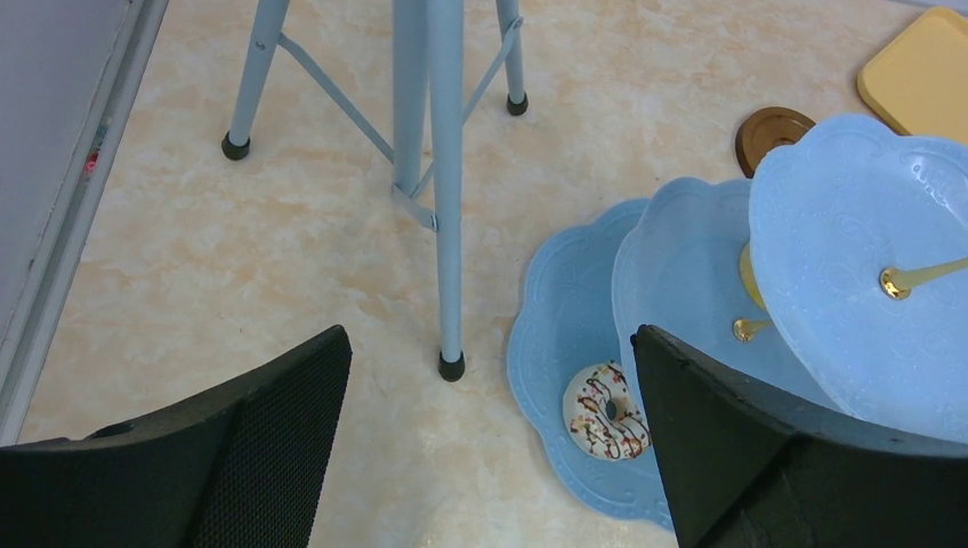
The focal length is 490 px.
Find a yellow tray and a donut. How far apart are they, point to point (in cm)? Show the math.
Yellow tray: pixel (912, 80), depth ~ 56.3 cm
Donut: pixel (606, 425), depth ~ 34.6 cm
Difference in the image plane ~ 52.2 cm
Depth difference = 56.3 - 34.6 = 21.7 cm
Straight-line distance = sqrt(difference in the image plane**2 + depth difference**2) = sqrt(52.2**2 + 21.7**2) = 56.5 cm
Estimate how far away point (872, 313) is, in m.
0.208
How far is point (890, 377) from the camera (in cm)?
20.0
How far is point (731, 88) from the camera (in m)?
0.515
